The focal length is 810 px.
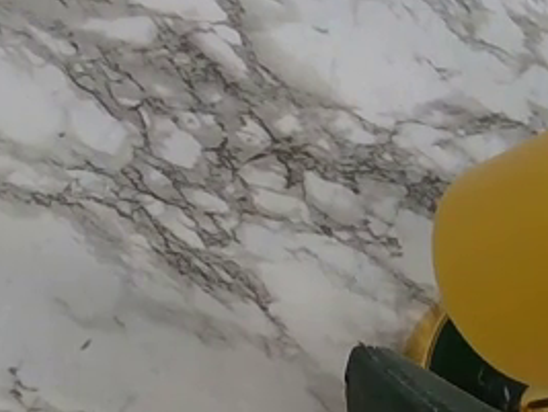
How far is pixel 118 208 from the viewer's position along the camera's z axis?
0.389 meters

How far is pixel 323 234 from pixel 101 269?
0.412ft

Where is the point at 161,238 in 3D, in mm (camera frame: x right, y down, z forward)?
(-56, 16, 394)

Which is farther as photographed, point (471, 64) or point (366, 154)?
point (471, 64)

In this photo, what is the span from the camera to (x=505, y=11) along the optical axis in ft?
1.877

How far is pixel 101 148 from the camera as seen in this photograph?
39.7 centimetres

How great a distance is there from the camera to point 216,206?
0.415 m

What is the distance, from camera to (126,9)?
0.435 metres

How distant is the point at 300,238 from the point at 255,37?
121mm

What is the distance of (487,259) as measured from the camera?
0.859 ft

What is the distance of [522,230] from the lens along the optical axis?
25.1 centimetres

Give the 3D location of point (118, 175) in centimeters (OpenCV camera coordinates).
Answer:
(-7.8, -1.5, 39.6)

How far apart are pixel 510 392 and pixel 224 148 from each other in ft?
0.637

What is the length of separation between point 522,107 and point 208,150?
0.746 feet

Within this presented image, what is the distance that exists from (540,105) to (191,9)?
0.242 meters

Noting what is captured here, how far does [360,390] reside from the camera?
0.144 m

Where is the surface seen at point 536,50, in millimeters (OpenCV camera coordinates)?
(171, -102, 572)

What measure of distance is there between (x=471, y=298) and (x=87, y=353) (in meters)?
0.175

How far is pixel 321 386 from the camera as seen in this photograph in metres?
0.404
